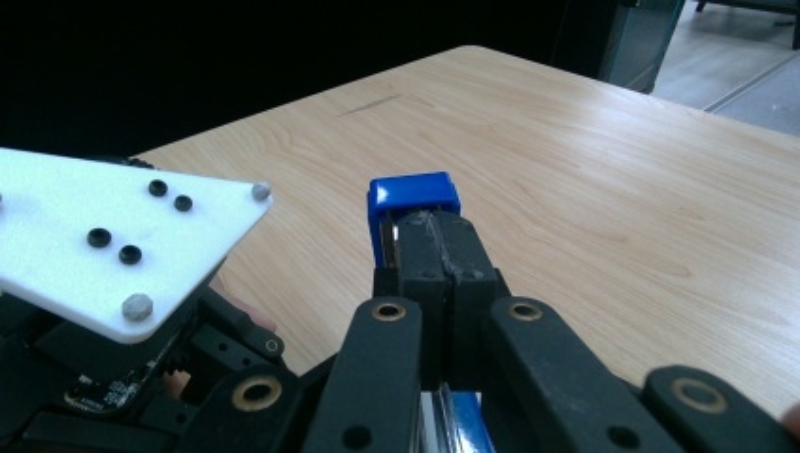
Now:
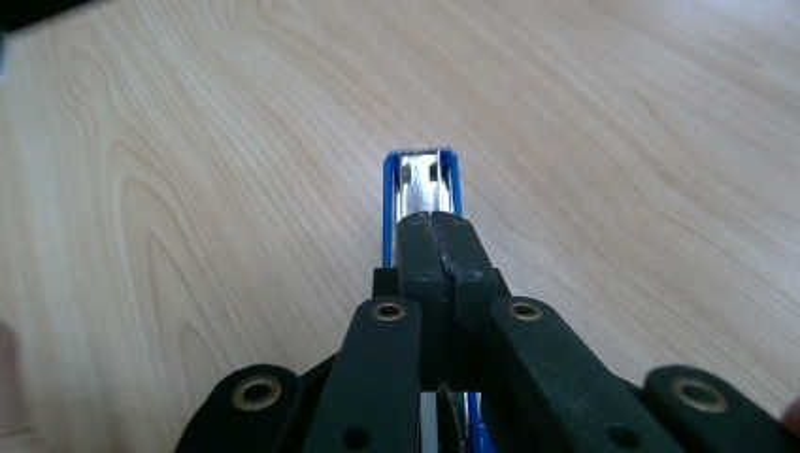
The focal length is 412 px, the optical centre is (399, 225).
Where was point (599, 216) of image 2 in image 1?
[498, 240]
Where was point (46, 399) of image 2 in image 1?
hidden
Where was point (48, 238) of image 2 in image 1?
hidden
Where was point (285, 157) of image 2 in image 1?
[309, 223]
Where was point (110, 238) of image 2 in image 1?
hidden
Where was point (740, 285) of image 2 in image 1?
[575, 267]
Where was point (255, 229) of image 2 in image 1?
[294, 260]
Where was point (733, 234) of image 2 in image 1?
[570, 244]
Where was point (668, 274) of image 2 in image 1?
[538, 264]
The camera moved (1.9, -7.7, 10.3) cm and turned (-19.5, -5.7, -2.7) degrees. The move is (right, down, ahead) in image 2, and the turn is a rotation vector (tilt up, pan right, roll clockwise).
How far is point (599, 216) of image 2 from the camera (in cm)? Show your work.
Match in image 1: (498, 240)
Lens distortion: small
Without the rotation = (498, 240) rotated by (19.5, 5.7, 2.7) degrees = (551, 100)
Parallax in y = 100 - 216 = -116 px
Pixels from centre = 100 - 225 = -125 px
Depth = (focal length × move down - pixels from centre × move ahead) / parallax = (412 × (-7.7) - (-125) × 10.3) / (-116) = (-3172.4 - (-1287.5)) / (-116) = -1884.9 / (-116) = 16.2 cm
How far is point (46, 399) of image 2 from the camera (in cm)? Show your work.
Match in image 1: hidden, so can't triangulate
Depth ≈ 14.7 cm
